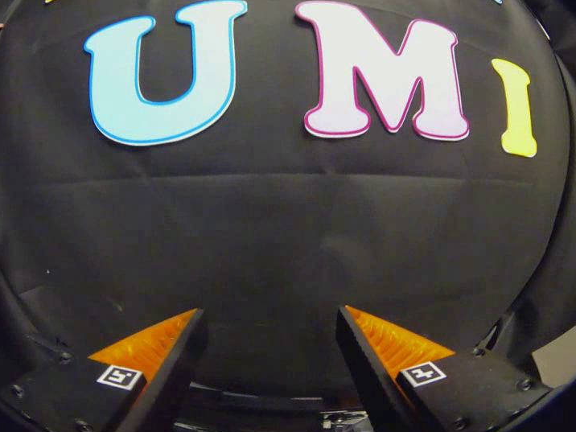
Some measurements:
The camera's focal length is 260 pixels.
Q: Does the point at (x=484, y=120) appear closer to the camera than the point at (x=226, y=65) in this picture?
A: No.
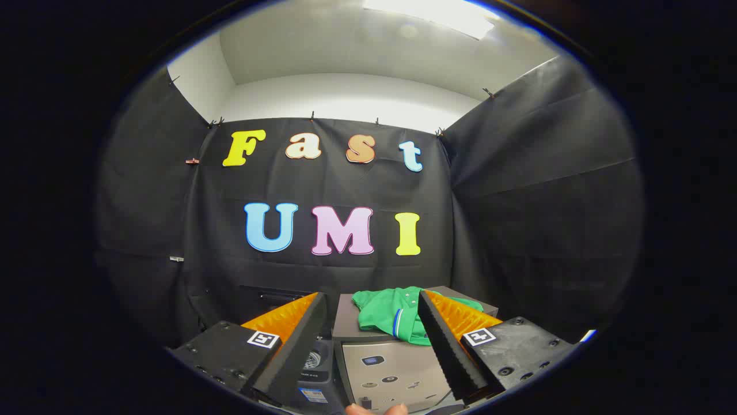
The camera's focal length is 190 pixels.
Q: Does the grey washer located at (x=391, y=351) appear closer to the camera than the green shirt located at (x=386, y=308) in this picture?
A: Yes.
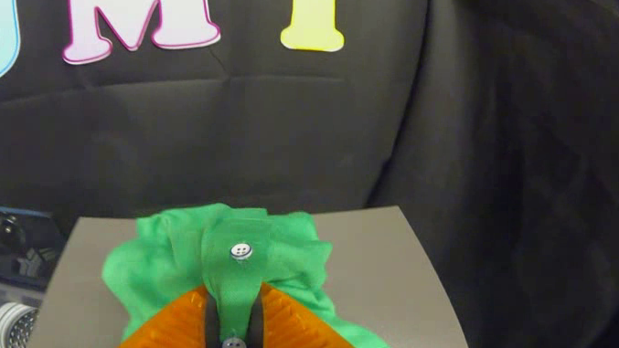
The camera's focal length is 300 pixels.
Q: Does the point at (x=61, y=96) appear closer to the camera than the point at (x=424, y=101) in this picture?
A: Yes.
